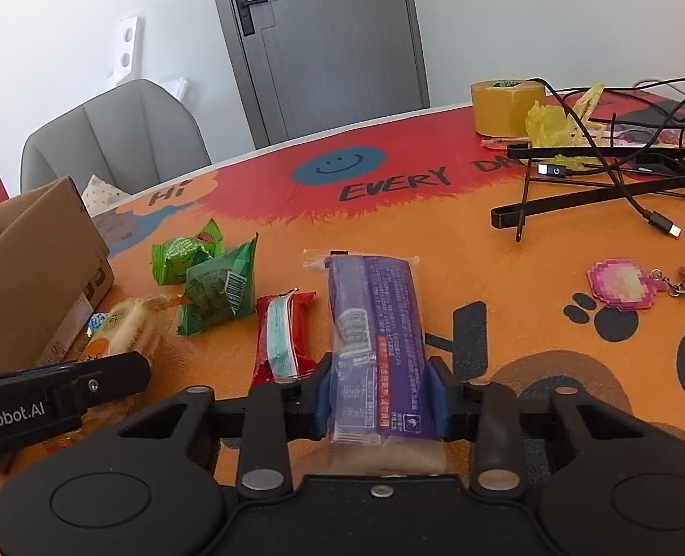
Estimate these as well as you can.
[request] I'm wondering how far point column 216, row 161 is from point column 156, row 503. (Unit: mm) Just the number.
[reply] 2008
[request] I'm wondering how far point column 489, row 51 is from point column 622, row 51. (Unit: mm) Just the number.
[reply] 616
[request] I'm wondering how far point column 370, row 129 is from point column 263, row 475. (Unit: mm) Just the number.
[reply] 461
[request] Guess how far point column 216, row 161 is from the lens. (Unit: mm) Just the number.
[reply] 1867
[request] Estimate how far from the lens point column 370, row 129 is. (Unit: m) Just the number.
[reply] 0.466
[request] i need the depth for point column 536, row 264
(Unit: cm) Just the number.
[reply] 21.0
